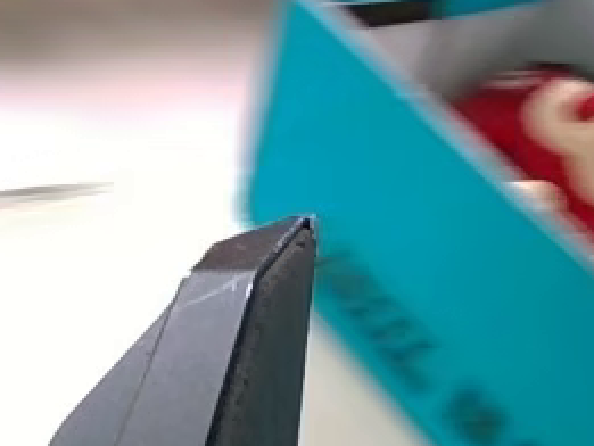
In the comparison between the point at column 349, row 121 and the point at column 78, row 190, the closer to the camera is the point at column 349, row 121.
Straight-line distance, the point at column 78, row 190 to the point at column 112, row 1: 0.120 meters.
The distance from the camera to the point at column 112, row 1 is 0.380 meters.
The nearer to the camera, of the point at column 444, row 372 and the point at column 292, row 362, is the point at column 292, row 362.
